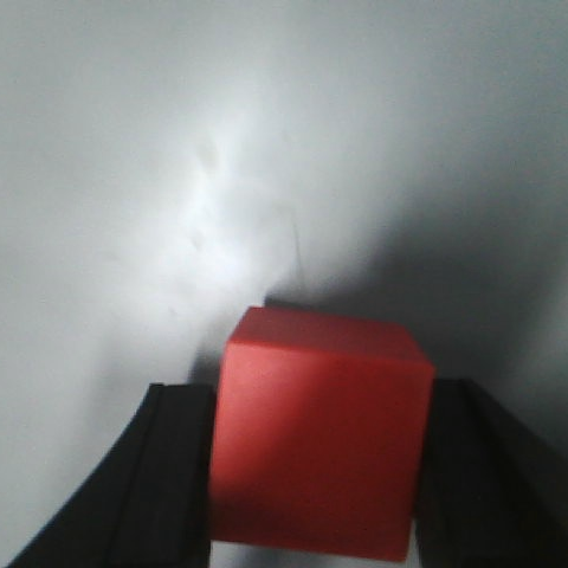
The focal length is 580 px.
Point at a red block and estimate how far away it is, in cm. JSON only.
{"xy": [324, 395], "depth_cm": 9.4}
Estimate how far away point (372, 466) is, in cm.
9.5
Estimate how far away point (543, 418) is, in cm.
13.5
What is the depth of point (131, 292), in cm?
13.6
